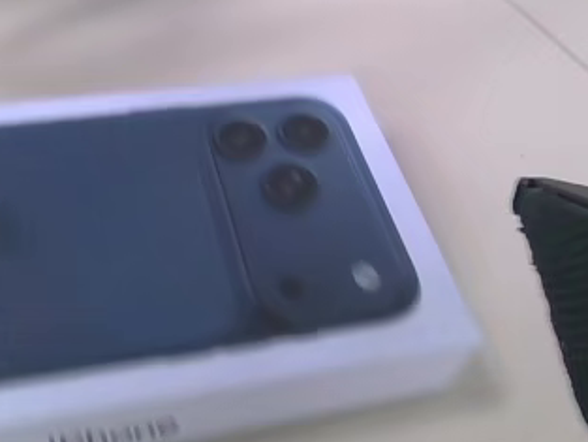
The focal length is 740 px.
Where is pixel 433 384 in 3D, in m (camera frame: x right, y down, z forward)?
(0.036, 0.043, 0.208)

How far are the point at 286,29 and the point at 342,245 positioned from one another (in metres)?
0.12

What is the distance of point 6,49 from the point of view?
26.2cm

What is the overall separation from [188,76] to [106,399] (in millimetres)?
136

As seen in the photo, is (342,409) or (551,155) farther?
(551,155)

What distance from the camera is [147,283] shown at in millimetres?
189

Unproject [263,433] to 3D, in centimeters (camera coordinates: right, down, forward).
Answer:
(-0.8, 5.4, 19.4)

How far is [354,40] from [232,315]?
0.486 ft

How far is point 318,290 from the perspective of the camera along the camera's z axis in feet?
0.64

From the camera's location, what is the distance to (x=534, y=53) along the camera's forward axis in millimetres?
304

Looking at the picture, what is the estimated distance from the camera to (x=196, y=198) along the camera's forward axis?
0.21m

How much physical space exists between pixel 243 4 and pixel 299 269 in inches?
5.66

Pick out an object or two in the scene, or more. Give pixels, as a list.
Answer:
- lid (66, 230)

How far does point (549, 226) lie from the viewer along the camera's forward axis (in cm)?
10.0

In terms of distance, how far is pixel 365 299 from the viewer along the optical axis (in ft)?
0.64

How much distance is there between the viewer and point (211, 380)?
0.579ft
